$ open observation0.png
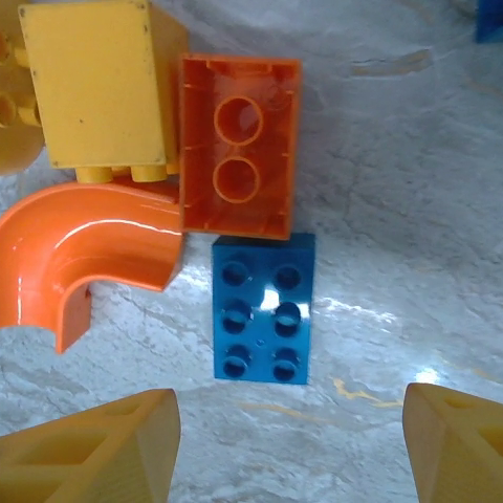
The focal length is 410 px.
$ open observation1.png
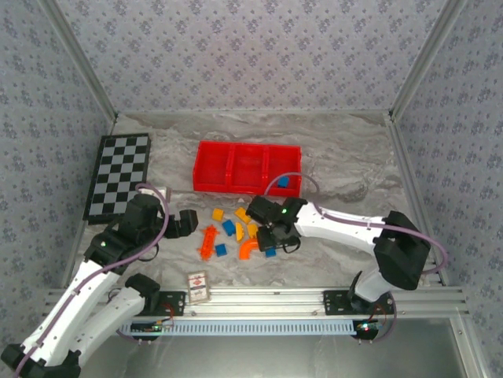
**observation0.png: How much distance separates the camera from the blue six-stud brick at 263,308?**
Roughly 12.7 cm

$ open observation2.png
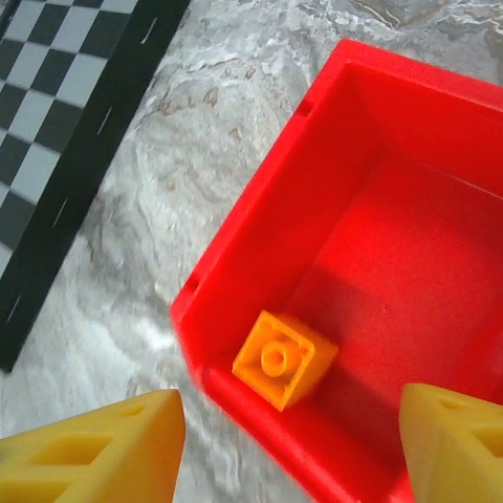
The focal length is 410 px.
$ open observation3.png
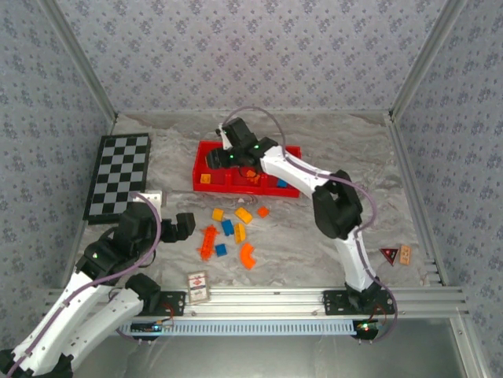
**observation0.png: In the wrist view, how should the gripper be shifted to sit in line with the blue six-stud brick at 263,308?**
0.8 cm left, 0.2 cm up

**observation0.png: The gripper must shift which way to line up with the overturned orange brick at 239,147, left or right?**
Left

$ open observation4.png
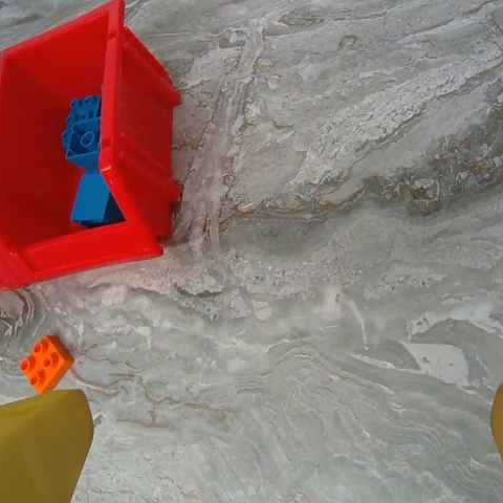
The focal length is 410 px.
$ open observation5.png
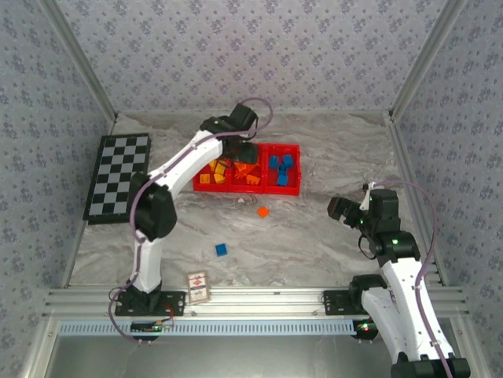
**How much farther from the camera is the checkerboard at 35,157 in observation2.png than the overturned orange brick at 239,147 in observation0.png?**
19.8 cm

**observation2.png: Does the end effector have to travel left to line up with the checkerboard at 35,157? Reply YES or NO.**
YES

